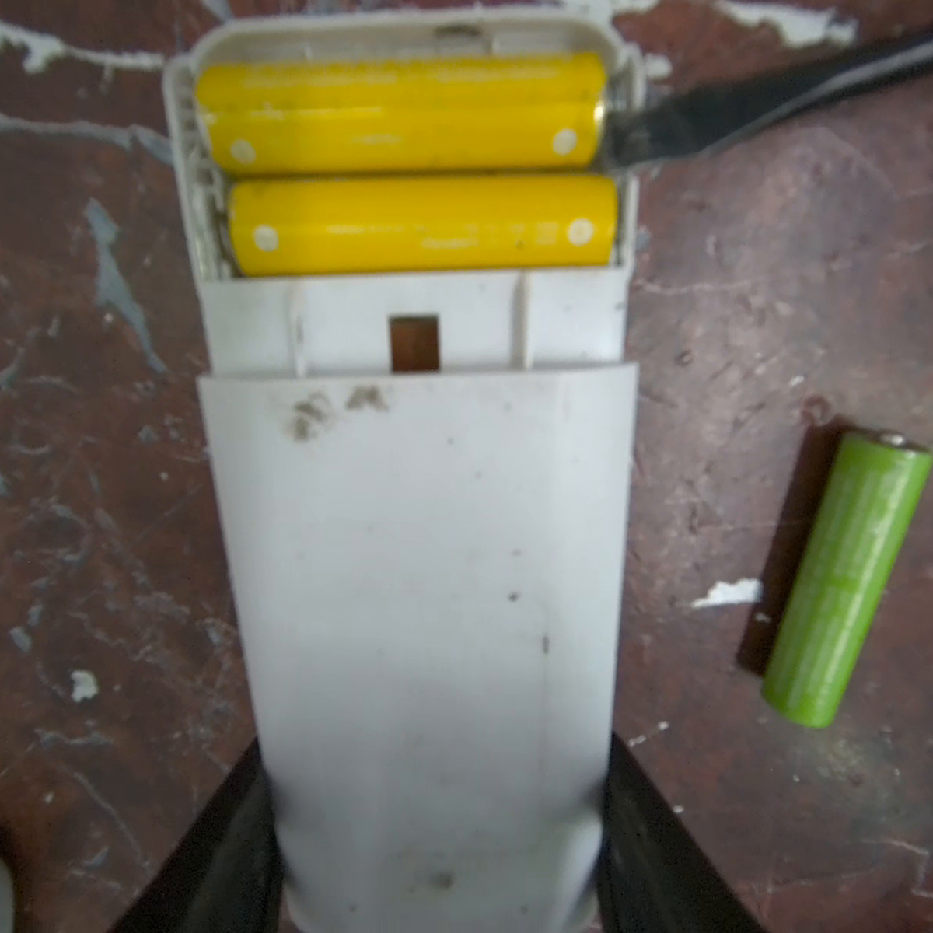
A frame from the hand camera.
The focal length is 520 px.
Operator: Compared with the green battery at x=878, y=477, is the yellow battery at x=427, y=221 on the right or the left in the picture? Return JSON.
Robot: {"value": "left"}
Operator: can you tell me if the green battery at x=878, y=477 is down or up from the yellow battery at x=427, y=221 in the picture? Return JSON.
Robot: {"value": "down"}
